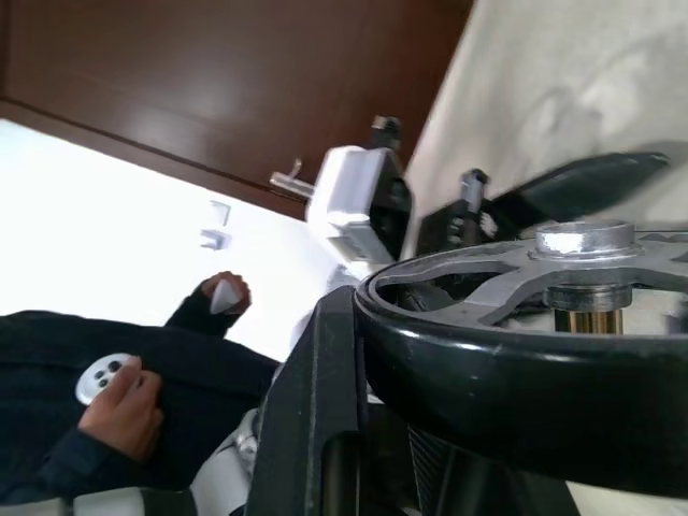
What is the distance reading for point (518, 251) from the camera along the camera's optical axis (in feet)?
0.312

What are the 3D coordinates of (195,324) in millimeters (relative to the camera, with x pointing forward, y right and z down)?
(830, -283, 129)

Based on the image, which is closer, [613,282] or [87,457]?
[613,282]

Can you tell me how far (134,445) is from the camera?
0.504 meters

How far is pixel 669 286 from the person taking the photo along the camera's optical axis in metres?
0.071

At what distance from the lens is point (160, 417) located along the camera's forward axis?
557 mm

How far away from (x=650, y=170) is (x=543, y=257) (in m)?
0.112

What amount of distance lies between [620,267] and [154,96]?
1498 millimetres

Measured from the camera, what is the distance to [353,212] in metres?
0.149

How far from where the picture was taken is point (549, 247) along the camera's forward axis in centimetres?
8.6

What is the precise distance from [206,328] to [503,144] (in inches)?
25.17

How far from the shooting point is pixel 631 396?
5.2 cm

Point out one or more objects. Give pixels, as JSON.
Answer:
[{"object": "spoked rotor", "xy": [505, 355]}]

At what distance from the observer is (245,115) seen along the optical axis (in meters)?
1.324

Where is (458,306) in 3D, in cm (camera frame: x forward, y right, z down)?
(7.2, 2.0, 0.8)

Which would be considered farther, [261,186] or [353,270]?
[261,186]

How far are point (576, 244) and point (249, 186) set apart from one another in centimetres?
139.6

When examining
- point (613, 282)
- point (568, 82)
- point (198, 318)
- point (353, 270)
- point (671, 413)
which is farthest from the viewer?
point (198, 318)
